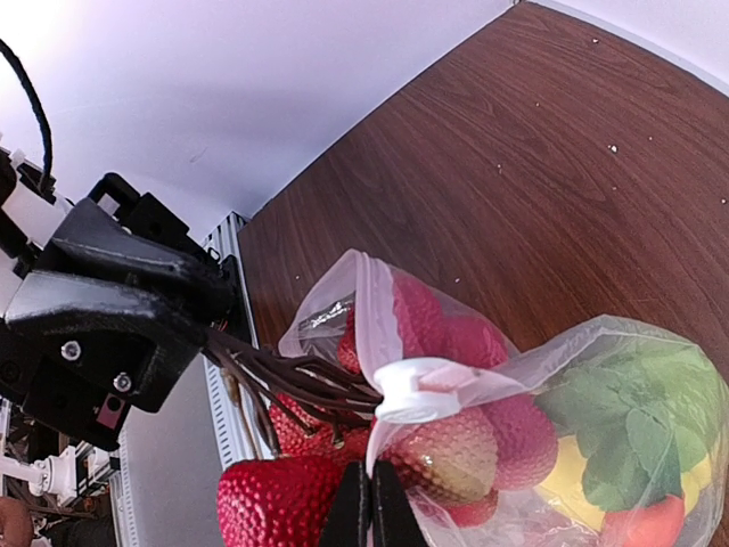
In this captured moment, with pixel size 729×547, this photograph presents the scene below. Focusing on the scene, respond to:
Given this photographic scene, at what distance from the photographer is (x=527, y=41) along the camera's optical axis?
0.497m

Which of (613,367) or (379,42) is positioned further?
(379,42)

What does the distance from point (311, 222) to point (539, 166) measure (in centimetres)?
34.0

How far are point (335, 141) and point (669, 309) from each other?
1.830 feet

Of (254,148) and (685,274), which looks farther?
(254,148)

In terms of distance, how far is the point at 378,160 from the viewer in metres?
0.561

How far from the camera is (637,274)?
30.1 cm

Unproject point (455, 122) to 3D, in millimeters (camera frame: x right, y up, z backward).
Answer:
(119, 208, -507)

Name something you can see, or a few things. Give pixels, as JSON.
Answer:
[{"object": "slider", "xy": [412, 389]}, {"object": "zipper", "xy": [382, 308]}]

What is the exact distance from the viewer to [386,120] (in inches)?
23.35

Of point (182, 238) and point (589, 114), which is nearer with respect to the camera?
point (182, 238)

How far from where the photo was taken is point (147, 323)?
7.2 centimetres

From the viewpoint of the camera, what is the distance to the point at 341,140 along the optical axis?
638 millimetres

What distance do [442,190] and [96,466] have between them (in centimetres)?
94.4

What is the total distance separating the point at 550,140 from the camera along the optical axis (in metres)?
0.411

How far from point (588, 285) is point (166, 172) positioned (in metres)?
0.681

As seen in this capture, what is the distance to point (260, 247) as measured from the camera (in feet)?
2.087

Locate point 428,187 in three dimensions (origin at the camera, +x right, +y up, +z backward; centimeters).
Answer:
(7.5, 10.7, -48.5)
